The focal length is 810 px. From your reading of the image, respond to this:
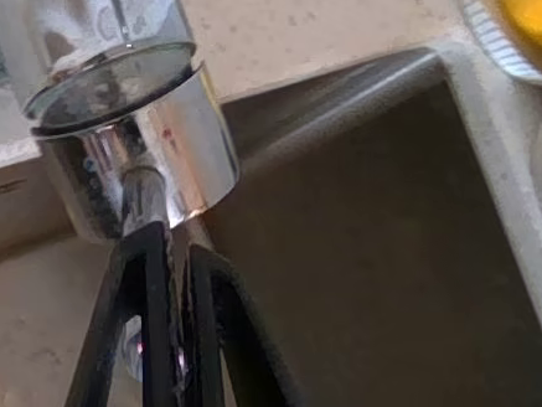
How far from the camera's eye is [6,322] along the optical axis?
0.458m

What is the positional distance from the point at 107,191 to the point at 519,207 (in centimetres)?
29.0

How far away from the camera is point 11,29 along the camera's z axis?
187 millimetres

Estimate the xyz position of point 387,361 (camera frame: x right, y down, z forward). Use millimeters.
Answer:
(67, 95, 497)

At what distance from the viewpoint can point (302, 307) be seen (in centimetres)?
53.0

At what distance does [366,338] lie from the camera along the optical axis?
0.503m

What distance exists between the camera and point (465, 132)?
0.435m

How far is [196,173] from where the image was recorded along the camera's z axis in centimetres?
18.9

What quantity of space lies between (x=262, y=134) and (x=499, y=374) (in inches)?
7.10

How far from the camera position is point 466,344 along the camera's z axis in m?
0.462

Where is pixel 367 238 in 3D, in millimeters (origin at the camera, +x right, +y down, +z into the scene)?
(52, 21, 486)

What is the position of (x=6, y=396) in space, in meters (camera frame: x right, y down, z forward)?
(-0.154, 0.113, 0.446)

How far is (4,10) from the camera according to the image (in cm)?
18.7

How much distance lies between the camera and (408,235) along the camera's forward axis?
46.9cm

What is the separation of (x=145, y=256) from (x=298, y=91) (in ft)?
0.858
